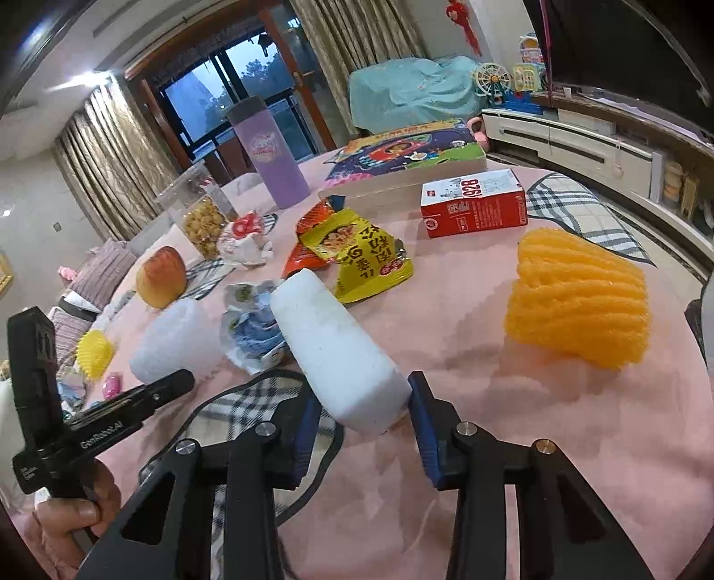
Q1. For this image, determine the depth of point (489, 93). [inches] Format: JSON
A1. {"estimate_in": 46.1}

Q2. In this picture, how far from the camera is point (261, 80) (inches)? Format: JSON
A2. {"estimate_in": 98.3}

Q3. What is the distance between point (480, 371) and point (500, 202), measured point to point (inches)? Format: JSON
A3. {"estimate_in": 5.1}

